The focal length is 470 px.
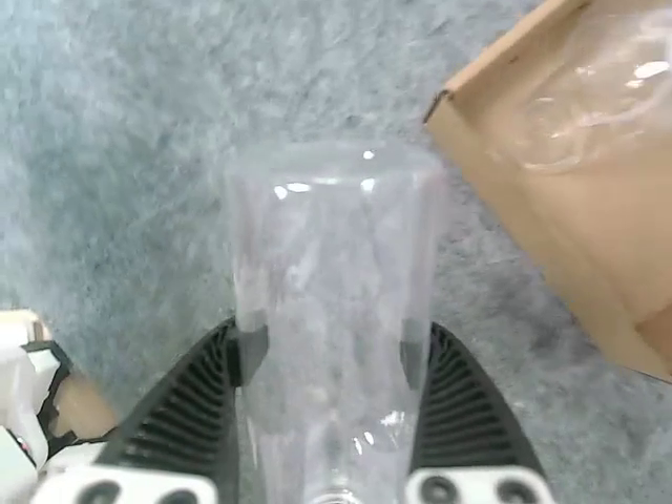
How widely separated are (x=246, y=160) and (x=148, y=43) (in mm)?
78

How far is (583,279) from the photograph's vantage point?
0.20 metres

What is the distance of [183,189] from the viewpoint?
239 mm

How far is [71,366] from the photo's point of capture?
0.23 metres

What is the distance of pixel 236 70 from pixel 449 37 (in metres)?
0.11

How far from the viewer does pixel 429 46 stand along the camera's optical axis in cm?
24.2

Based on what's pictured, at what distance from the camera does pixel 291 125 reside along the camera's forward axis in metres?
0.24

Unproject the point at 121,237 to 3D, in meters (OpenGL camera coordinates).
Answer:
(-0.112, 0.008, -0.238)

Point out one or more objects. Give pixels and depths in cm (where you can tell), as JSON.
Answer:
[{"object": "clear bottle", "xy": [331, 242]}, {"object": "cardboard box", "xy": [525, 200], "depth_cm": 19.4}]

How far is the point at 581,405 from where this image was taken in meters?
0.24

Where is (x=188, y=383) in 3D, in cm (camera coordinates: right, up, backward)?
(-3.4, -2.8, -10.2)

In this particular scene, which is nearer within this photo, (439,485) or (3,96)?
(439,485)

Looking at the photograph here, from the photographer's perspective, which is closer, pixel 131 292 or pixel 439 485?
pixel 439 485

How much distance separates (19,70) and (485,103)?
23.8cm

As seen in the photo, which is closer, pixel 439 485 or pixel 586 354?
pixel 439 485

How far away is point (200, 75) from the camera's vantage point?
241 millimetres

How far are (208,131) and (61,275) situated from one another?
0.10m

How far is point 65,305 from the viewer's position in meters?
0.24
